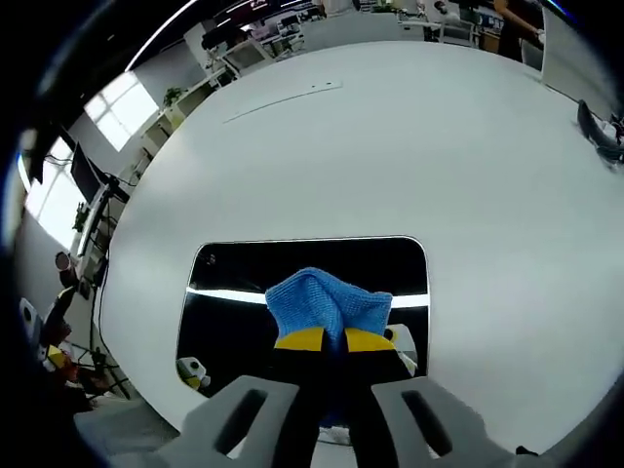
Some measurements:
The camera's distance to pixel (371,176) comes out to 188 millimeters.
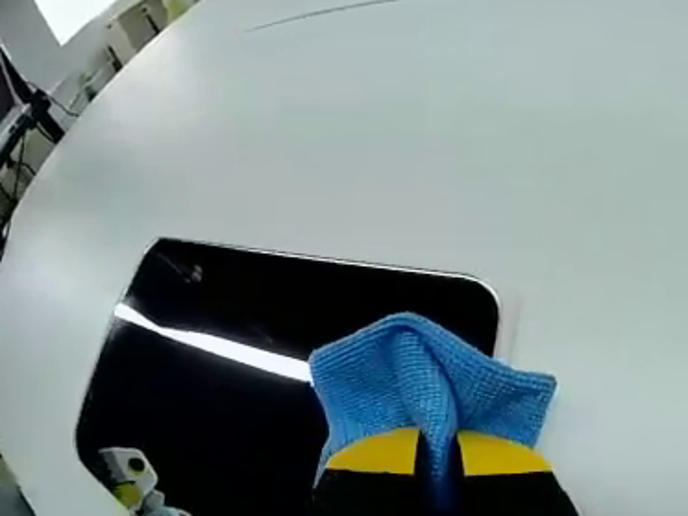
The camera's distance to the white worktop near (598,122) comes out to 176 millimeters.
